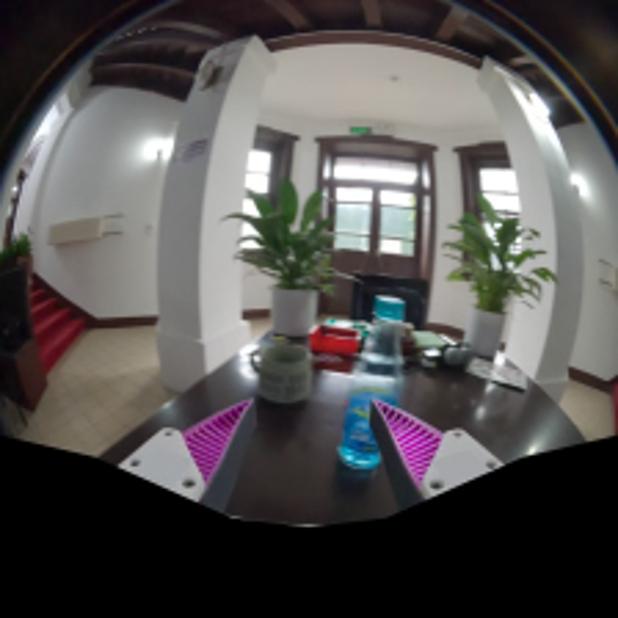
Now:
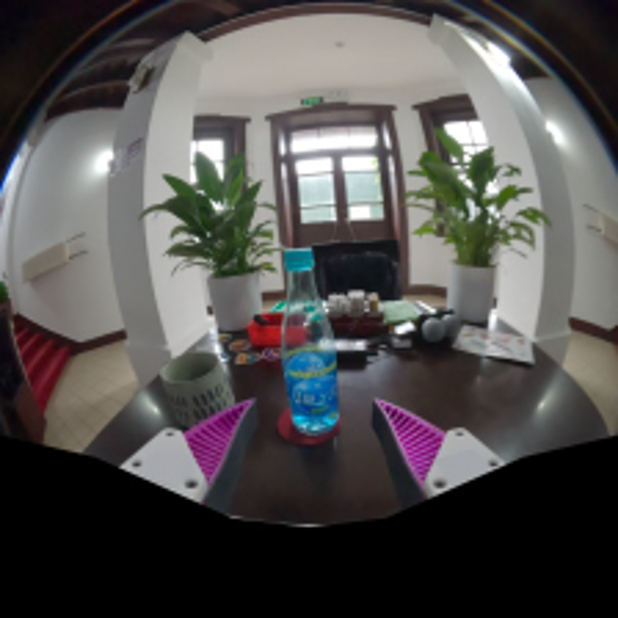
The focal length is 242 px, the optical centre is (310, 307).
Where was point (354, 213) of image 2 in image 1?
[385, 246]
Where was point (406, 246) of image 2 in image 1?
[430, 285]
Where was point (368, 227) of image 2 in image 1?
[397, 262]
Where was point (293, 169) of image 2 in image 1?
[334, 195]
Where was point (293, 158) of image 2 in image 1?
[335, 184]
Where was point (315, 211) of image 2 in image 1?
[349, 238]
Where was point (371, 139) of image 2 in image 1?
[410, 176]
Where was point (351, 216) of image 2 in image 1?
[382, 249]
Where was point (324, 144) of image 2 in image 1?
[366, 175]
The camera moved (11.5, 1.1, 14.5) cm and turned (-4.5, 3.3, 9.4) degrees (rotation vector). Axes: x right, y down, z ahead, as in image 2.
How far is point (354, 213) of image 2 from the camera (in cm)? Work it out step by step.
Match in image 1: (385, 246)
Lens distortion: too large to triangulate
Depth by eye ≈ 338.5 cm
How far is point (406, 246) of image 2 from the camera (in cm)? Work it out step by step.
Match in image 1: (430, 285)
Lens distortion: too large to triangulate
Depth by eye ≈ 313.1 cm
